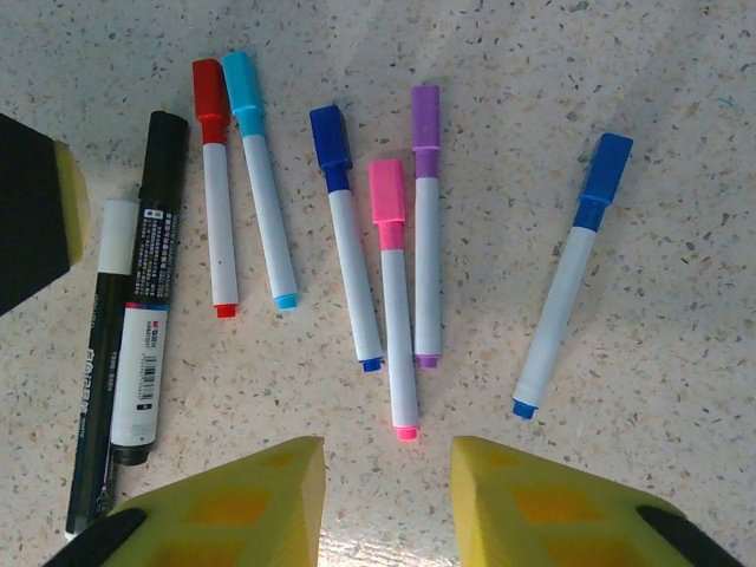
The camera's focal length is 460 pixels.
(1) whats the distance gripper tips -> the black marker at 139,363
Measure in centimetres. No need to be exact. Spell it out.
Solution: Fourteen centimetres
